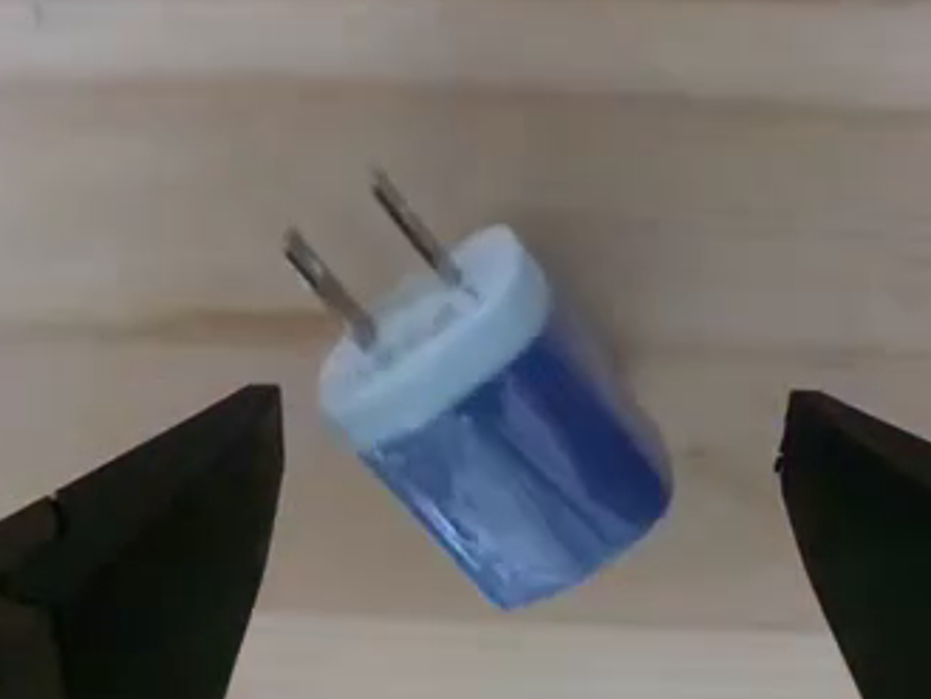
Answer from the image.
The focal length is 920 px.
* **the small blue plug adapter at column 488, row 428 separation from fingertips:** 1.5 cm
